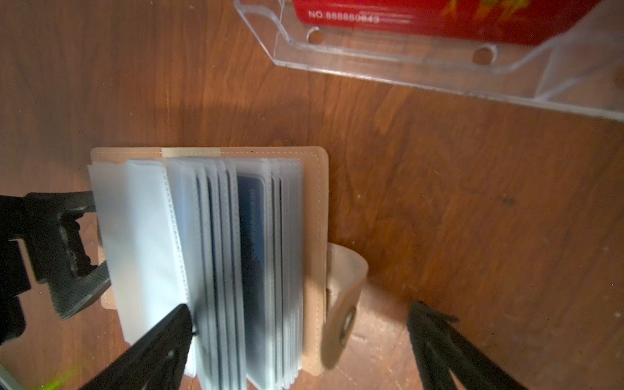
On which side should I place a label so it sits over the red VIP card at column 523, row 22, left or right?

right

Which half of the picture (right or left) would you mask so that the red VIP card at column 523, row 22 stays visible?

left

